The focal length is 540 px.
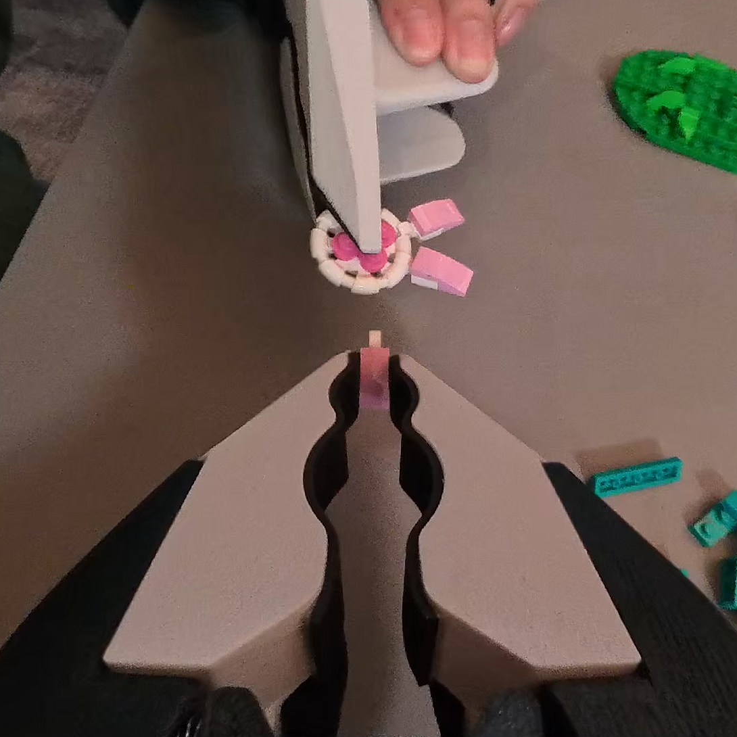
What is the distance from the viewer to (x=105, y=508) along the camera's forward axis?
0.172 m

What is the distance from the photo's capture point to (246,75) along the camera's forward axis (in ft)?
0.864

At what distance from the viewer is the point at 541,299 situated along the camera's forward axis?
0.714 ft

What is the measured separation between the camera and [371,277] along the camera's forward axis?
0.152 metres

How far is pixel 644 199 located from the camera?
0.244m

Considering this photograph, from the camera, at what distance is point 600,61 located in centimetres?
28.4

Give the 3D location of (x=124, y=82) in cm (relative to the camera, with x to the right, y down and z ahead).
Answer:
(-11.0, -12.7, 25.7)

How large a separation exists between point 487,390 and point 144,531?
0.142m

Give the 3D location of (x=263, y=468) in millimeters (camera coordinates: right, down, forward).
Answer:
(-18, 18, 94)

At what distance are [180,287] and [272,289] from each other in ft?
0.113

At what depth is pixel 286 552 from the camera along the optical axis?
0.253ft

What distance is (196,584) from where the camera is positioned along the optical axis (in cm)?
7.2

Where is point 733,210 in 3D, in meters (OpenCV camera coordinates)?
(0.161, -0.068, 0.244)

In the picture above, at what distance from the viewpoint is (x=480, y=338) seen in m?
0.208
